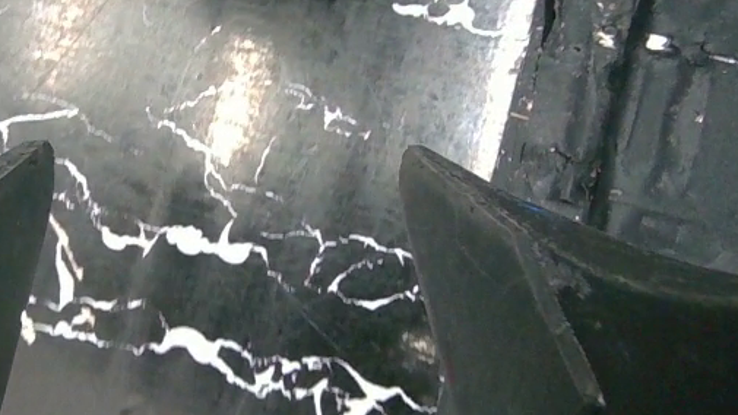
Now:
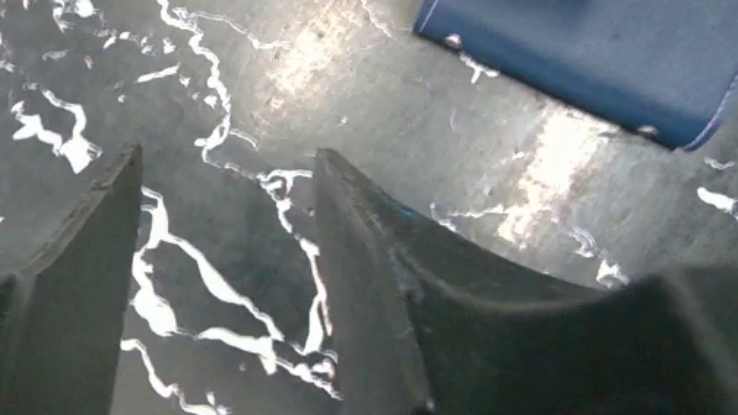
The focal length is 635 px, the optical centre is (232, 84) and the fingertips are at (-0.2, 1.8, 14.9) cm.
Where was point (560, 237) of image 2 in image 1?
[278, 98]
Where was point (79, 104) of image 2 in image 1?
out of view
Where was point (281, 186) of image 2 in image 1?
out of view
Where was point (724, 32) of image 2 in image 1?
out of view
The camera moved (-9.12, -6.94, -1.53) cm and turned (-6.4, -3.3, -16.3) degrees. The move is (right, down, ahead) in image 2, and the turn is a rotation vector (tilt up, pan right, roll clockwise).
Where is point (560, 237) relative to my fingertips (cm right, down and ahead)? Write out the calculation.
Match in image 1: (278, 98)
Lens distortion: small
With the camera's turn undone = (278, 98) rotated by (6.4, 3.3, 16.3) degrees = (319, 45)
Shift in x = 319 − 560 = -241 px
Pixels from centre = 319 − 232 = 87 px
Depth = (focal length × move right − pixels from centre × move ahead) ÷ shift = (635 × (-9.12) − 87 × (-1.53)) ÷ (-241) = (-5791.2 − (-133.11)) ÷ (-241) = -5658.09 ÷ (-241) = 23.5 cm
Right of the camera ≈ 12.3 cm
Down from the camera ≈ 5.7 cm
From the fingertips = (right, down, depth) − fingertips = (12.3, 5.7, 23.5) − (-0.2, 1.8, 14.9) = (12.5, 3.9, 8.6) cm
Would closing now pinch that exact spot? no
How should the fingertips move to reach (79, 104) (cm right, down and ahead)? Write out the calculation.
Match in image 1: out of view, so can't triangulate
Estimated depth ≈ 27.2 cm
Right of the camera = (x − centre x) × depth ÷ focal length = (79 − 232) × 27.2 ÷ 635 = -6.6 cm
Down from the camera = (y − centre y) × depth ÷ focal length = (104 − 84) × 27.2 ÷ 635 = 0.9 cm
From the fingertips = (right, down, depth) − fingertips = (-6.6, 0.9, 27.2) − (-0.2, 1.8, 14.9) = (-6.4, -0.9, 12.3) cm
Would closing now pinch that exact spot? no
